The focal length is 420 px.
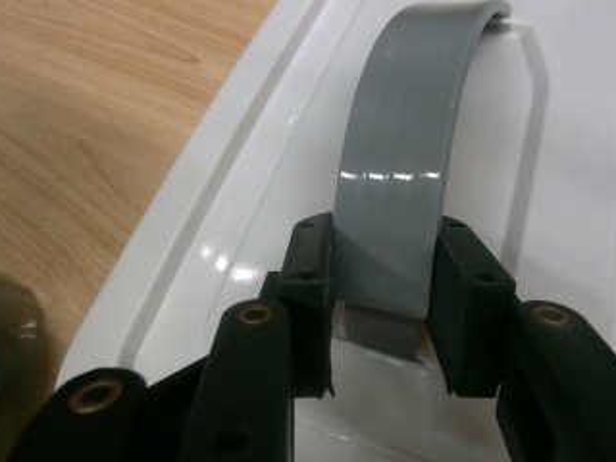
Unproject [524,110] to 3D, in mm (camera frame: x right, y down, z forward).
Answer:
(85, -48, 159)

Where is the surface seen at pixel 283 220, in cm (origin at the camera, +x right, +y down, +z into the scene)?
(-0.9, -0.4, 16.0)

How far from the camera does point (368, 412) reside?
123 mm

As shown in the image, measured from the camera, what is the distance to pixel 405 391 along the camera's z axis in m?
0.11

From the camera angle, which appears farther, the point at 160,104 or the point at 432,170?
the point at 160,104

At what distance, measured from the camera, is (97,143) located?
0.607 feet

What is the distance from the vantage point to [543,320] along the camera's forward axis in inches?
2.63

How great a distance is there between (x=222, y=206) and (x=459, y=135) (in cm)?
9.7

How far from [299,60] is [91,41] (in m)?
0.10

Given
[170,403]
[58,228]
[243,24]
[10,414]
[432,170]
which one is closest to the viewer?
[170,403]

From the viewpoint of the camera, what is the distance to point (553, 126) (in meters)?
0.15

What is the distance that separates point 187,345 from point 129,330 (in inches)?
0.90

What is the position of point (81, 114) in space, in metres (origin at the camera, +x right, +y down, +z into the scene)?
(-0.100, -0.052, 0.192)

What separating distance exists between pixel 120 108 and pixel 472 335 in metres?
0.18

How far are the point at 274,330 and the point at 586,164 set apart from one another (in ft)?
0.46

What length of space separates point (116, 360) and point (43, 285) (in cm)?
4.5

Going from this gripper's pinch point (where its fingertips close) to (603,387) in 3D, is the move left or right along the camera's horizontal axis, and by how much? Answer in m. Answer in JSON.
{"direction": "right", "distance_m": 0.022}

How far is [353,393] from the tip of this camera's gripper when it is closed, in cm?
4.4

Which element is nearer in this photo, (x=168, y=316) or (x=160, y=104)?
(x=168, y=316)

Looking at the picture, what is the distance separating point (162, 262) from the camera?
162 mm

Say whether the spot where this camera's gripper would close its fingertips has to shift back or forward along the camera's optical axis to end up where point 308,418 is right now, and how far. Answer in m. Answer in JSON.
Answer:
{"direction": "forward", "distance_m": 0.021}

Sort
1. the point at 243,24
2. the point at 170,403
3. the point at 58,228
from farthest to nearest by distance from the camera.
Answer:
the point at 243,24, the point at 58,228, the point at 170,403

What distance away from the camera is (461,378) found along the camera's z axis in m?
0.08

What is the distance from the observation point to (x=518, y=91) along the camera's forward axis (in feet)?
0.53

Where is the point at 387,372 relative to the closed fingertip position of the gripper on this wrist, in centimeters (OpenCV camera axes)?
(0.7, 3.4, 0.8)

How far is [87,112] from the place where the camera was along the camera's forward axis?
0.628 ft

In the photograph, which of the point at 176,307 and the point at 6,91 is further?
the point at 6,91
